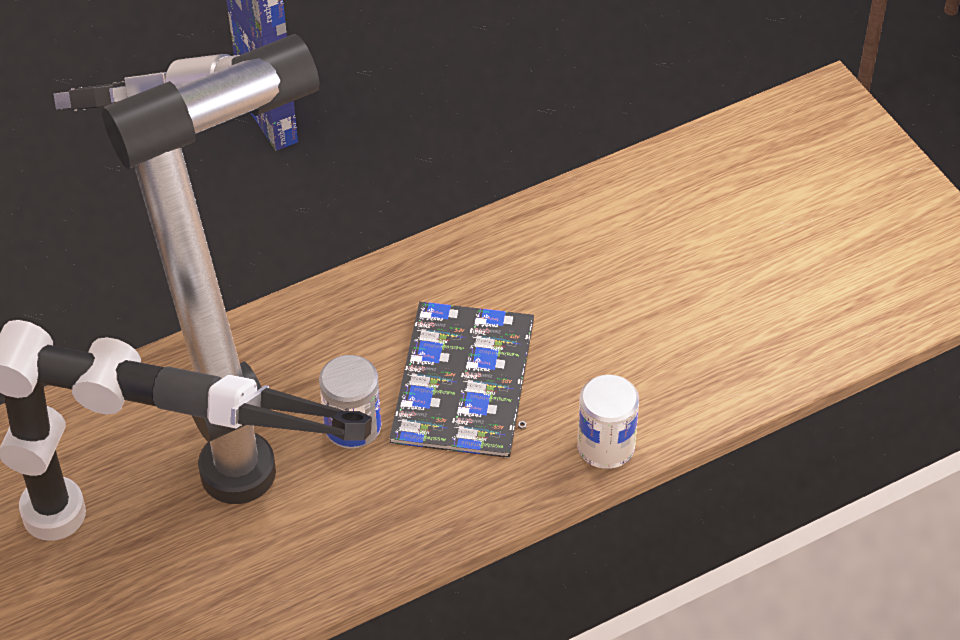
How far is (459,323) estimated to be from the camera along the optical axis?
2876mm

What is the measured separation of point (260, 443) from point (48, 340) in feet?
1.232

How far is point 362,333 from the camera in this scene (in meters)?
2.880

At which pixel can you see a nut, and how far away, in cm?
[352,425], 236.0 cm

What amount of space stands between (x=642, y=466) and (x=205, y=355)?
23.16 inches

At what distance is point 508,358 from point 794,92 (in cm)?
65.3

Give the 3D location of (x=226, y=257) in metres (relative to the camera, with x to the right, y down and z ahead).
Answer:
(-0.484, -0.119, 4.110)

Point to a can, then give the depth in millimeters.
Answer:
(351, 393), 2682 millimeters

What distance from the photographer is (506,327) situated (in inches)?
113.06

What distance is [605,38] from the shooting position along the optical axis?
14.677 feet

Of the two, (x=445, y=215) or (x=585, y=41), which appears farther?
(x=585, y=41)

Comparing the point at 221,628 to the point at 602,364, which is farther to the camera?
the point at 602,364

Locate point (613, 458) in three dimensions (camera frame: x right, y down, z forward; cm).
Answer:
(16.9, 17.5, 272.0)

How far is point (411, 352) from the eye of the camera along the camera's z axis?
2846 mm

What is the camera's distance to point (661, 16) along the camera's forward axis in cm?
451.3

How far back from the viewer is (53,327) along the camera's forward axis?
157.76 inches

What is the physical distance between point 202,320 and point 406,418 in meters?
0.379

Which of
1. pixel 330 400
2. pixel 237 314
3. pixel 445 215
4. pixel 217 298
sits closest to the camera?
pixel 217 298

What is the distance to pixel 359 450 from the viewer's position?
276.2cm
